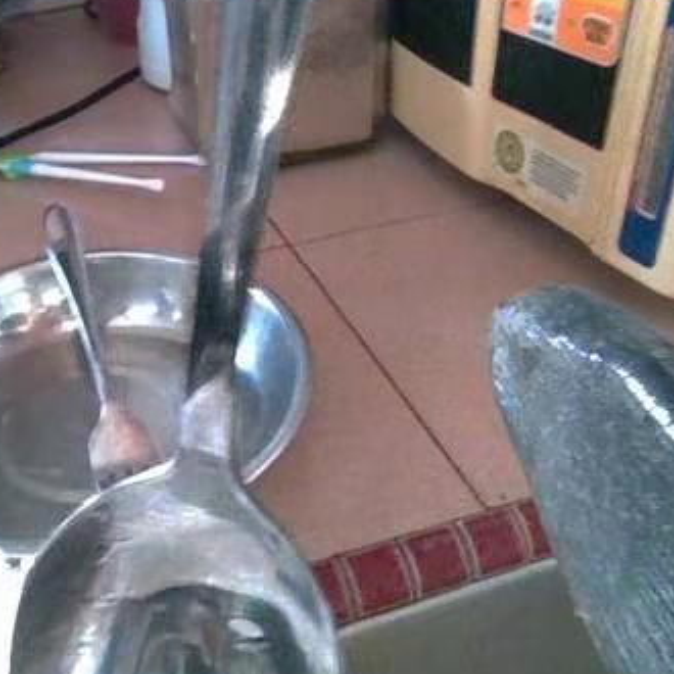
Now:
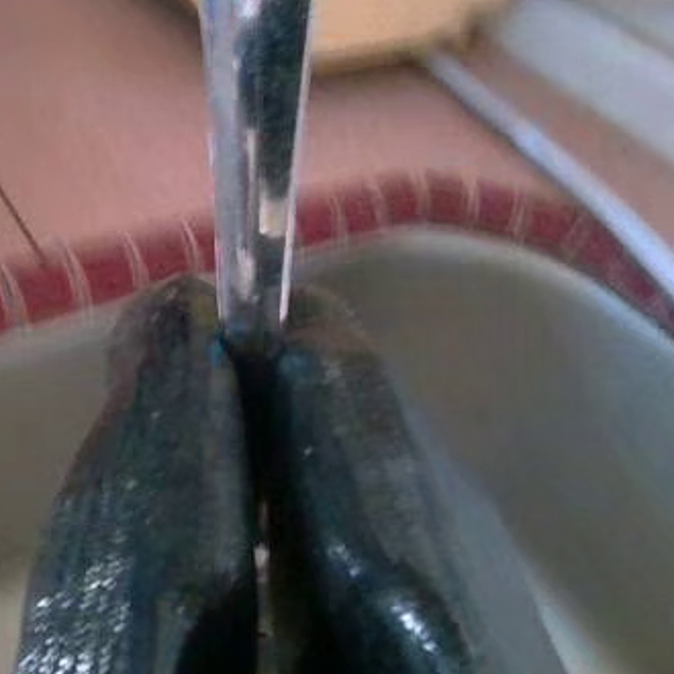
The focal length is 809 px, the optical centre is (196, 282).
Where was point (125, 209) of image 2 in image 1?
hidden
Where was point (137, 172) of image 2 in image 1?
hidden
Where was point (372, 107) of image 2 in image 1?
out of view
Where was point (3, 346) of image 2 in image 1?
[463, 595]
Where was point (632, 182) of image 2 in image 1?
out of view
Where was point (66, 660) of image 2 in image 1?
on the gripper
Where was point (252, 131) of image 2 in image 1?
moved
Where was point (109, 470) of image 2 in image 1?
on the gripper
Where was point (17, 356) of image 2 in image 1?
[474, 603]
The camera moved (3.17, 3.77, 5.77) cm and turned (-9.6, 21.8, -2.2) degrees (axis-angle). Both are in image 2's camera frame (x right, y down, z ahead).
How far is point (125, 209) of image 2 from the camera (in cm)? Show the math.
In image 1: hidden, so can't triangulate
Depth ~ 25.7 cm
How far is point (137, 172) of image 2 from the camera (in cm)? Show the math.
In image 1: hidden, so can't triangulate
Depth ~ 27.2 cm
